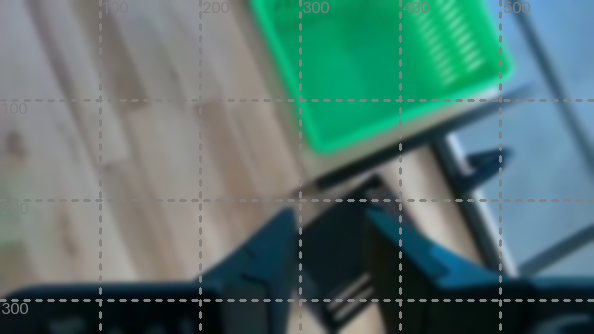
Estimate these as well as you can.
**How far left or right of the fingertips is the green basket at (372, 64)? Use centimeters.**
4.8 to the right

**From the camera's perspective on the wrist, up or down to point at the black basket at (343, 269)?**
down

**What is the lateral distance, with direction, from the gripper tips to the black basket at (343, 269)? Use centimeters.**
4.2 to the right

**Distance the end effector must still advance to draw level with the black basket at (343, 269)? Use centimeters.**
21.8

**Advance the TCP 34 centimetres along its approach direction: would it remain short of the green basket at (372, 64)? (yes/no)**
no

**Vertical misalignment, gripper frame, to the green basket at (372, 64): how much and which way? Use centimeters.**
4.7 up

